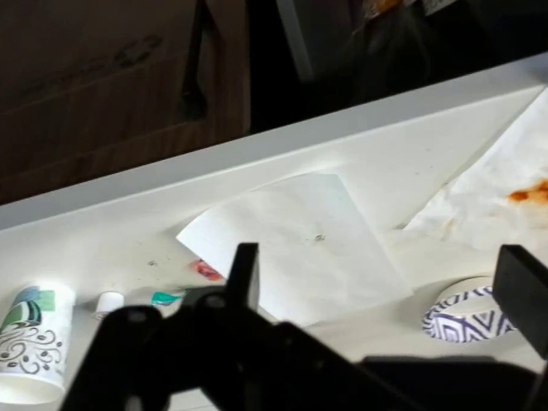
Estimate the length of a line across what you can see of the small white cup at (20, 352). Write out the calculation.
Physical size ≈ 12.5 cm
Endpoints: (15, 403), (28, 286)
Size in the image = sqrt((28 - 15)^2 + (403 - 286)^2) = 118 px
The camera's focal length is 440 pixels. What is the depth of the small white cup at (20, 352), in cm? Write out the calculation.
Depth = focal length * physical size / size in the image = 440 * 12.5 / 118 = 46.6 cm
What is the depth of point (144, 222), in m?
0.437
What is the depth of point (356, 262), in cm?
51.6
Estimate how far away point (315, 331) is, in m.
0.655
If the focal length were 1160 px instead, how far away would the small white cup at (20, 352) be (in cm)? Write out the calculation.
Depth = focal length * physical size / size in the image = 1160 * 12.5 / 118 = 122.9 cm
